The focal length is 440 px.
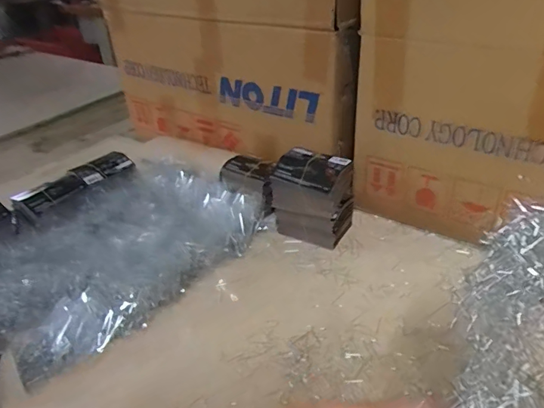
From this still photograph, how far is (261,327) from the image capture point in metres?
0.554

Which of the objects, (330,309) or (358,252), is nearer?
(330,309)

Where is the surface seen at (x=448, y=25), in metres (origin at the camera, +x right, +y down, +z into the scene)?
(0.216, -0.219, 0.539)

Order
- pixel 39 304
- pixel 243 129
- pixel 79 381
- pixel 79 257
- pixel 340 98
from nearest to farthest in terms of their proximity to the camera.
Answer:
pixel 79 381, pixel 39 304, pixel 79 257, pixel 340 98, pixel 243 129

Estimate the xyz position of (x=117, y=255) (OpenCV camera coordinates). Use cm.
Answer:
(-21.8, 7.2, 61.9)

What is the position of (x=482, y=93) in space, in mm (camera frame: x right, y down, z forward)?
(278, -146, 578)

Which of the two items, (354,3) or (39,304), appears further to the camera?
(354,3)

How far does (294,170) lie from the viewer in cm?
63.5

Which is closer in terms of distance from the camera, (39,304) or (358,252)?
(39,304)

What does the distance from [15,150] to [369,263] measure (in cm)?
91.2

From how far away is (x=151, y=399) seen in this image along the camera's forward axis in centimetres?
47.8

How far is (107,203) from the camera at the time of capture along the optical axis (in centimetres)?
72.4

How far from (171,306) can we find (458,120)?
47.3 cm

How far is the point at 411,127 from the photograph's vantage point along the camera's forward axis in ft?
2.138

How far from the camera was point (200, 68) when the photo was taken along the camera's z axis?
883 mm

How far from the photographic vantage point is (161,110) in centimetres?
99.8

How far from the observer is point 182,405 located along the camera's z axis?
0.473m

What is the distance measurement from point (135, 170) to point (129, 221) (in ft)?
0.485

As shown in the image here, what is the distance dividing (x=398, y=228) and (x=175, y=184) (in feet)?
1.289

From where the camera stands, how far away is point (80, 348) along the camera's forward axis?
1.715 ft

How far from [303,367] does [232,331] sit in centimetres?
10.2

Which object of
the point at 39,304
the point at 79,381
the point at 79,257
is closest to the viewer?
the point at 79,381

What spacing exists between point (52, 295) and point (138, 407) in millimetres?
196
